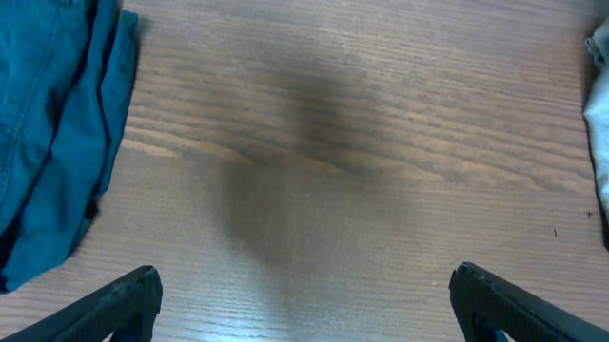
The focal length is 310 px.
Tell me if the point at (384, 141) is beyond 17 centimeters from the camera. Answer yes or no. Yes.
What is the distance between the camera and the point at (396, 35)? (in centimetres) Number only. 29.7
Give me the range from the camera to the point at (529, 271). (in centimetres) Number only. 24.6
